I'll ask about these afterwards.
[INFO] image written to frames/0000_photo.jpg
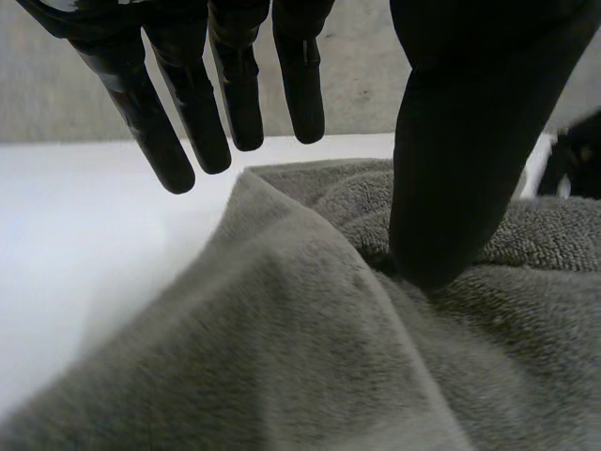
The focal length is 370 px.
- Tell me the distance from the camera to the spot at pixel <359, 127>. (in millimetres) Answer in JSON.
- {"result_mm": 703}
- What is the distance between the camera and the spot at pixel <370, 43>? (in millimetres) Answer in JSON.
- {"result_mm": 641}
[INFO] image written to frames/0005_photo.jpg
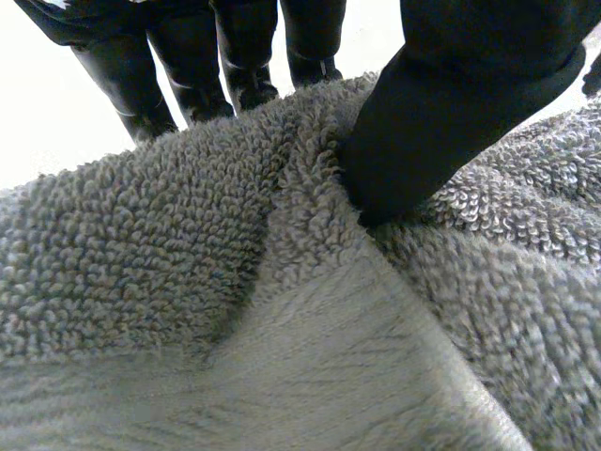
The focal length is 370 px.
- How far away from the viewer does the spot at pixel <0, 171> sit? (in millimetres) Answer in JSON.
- {"result_mm": 425}
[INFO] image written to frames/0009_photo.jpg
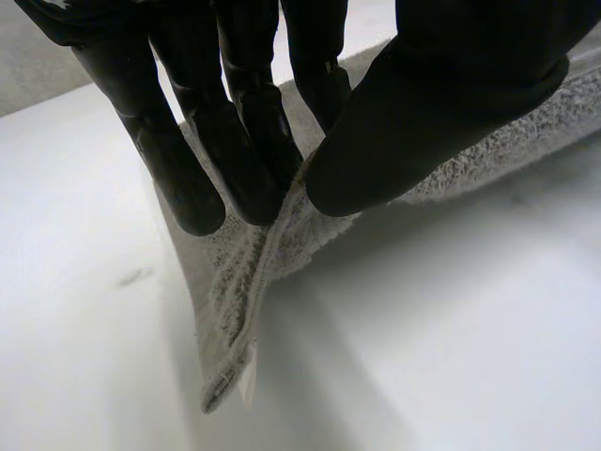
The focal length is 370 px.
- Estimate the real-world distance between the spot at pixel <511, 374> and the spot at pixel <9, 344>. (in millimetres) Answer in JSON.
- {"result_mm": 324}
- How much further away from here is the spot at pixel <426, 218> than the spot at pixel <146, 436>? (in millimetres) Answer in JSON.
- {"result_mm": 69}
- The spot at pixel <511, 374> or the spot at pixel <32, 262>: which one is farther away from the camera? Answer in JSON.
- {"result": "spot at pixel <32, 262>"}
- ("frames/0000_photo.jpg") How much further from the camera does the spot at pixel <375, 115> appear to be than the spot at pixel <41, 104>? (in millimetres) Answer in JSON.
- {"result_mm": 170}
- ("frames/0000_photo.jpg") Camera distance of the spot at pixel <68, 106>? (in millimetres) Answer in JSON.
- {"result_mm": 544}
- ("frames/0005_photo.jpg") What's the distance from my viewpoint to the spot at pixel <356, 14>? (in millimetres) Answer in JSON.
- {"result_mm": 620}
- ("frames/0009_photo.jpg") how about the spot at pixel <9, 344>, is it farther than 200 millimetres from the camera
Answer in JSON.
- {"result": true}
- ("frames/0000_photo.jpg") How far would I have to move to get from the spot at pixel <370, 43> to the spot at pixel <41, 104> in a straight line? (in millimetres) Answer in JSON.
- {"result_mm": 531}
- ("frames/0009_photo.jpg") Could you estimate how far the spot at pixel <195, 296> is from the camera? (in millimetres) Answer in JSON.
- {"result_mm": 257}
